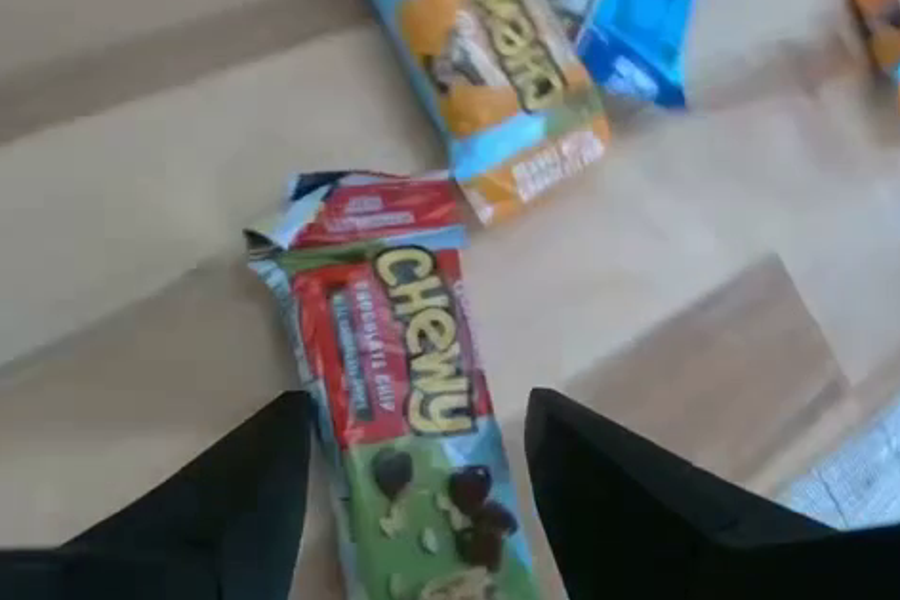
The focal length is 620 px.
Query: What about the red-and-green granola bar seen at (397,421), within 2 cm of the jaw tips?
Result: Yes.
